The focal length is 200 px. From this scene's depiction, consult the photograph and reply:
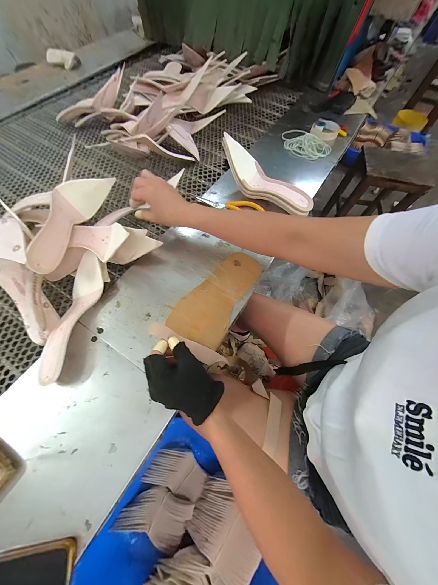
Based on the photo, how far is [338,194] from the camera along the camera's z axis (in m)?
1.444

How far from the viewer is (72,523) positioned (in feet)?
0.833

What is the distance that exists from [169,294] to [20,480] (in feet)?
1.062

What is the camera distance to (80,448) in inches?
11.27

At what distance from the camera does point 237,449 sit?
24.9cm

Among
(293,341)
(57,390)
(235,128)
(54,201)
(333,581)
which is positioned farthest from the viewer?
(235,128)

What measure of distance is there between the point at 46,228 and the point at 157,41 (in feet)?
3.763

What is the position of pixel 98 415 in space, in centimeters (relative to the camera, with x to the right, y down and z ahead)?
(-18.2, 18.7, 30.2)

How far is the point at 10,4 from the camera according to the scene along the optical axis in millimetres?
1011

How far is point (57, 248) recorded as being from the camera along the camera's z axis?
14.08 inches

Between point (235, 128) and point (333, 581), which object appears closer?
point (333, 581)

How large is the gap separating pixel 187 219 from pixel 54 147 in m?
0.575

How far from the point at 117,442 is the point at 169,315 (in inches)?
7.91

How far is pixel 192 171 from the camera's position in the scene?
54.4 cm

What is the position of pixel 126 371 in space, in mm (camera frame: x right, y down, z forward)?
(-153, 131, 331)

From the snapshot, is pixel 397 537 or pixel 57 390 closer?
pixel 397 537

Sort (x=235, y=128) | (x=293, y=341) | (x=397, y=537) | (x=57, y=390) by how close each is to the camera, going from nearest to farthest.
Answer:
(x=397, y=537) → (x=57, y=390) → (x=293, y=341) → (x=235, y=128)

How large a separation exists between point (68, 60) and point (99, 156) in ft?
1.862

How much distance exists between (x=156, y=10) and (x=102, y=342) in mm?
1267

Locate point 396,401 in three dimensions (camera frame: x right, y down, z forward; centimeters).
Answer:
(17.0, 10.4, 19.0)

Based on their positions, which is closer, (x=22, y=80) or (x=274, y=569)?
(x=274, y=569)

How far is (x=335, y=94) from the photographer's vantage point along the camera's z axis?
2.304 feet

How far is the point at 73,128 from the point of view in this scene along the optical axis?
2.071 ft
